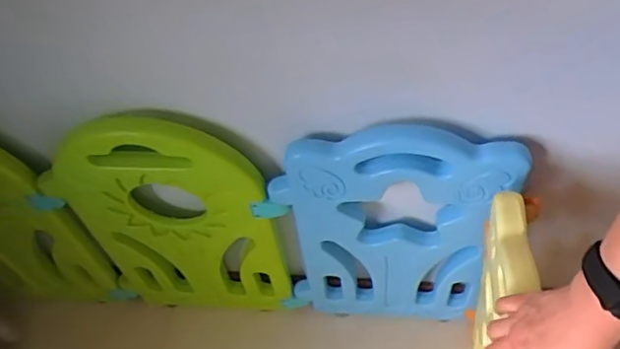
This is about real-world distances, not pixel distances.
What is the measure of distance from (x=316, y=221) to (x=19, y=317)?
0.732 meters

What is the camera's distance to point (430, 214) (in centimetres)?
100.7

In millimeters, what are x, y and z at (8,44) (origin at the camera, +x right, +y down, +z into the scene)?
(-366, -157, 704)

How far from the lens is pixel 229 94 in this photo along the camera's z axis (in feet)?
2.463

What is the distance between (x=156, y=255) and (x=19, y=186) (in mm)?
280

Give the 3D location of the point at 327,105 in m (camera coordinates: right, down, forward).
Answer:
(0.022, -0.088, 0.750)

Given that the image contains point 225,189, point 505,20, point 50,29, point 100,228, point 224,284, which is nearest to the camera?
point 505,20

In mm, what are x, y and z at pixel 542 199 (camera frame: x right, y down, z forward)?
(352, 38, 880)

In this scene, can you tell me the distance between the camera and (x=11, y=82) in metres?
0.769

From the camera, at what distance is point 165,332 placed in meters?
1.252

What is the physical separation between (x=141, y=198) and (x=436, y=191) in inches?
19.52

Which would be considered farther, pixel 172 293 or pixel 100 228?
pixel 172 293

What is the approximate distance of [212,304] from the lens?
1258mm

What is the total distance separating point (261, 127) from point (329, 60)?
6.99 inches

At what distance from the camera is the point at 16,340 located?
3.947ft

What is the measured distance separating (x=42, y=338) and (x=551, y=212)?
102.9 cm

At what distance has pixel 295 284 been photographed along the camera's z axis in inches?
46.43

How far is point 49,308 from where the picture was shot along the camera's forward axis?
125.4 cm

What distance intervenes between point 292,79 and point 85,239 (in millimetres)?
571

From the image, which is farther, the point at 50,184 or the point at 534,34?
the point at 50,184

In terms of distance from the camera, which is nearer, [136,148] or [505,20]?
[505,20]

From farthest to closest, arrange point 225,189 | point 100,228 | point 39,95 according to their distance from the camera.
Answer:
point 100,228, point 225,189, point 39,95

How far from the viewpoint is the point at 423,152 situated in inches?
30.32
